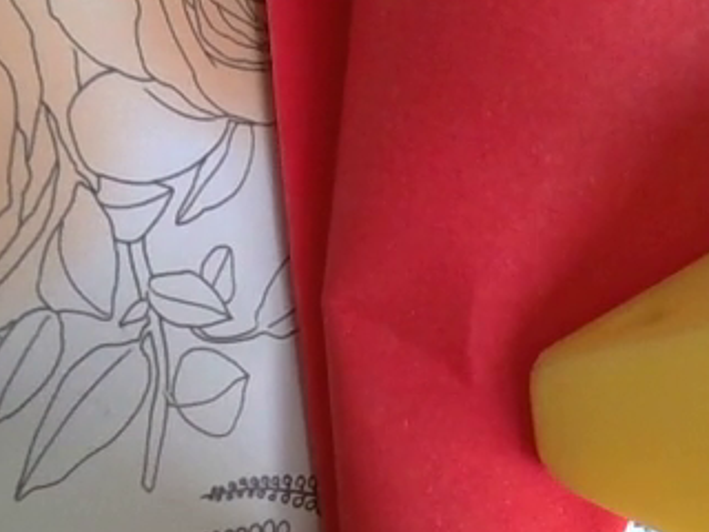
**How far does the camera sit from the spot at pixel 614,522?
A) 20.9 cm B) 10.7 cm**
B

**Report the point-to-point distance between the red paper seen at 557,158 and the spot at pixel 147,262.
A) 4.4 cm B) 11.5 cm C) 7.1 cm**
A

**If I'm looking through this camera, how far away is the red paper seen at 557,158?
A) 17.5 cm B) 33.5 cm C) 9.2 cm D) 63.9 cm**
C

